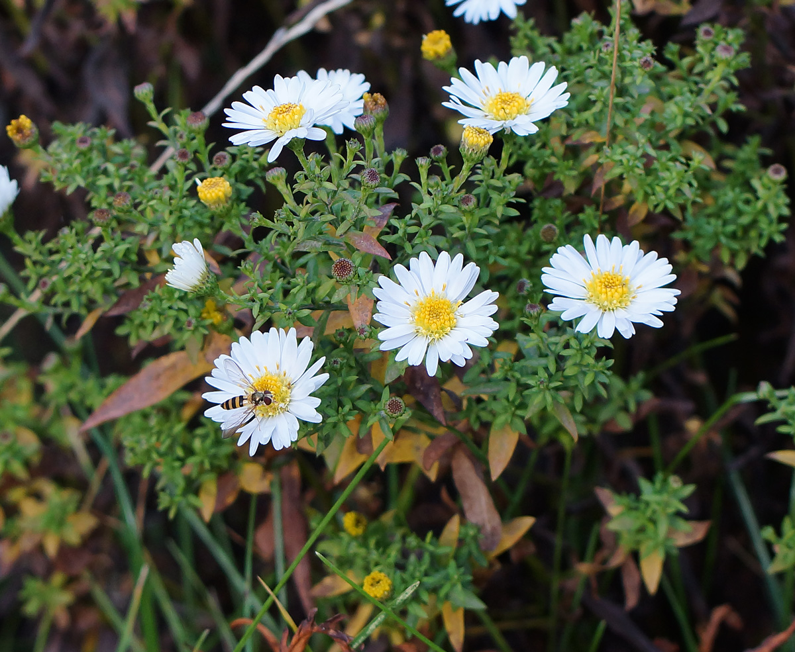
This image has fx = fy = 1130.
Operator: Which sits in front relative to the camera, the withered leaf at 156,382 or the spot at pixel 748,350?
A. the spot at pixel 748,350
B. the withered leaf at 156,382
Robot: B
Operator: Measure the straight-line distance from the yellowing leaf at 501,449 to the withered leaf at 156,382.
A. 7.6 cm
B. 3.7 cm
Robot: A
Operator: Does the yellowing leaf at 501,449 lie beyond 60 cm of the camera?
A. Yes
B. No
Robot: B
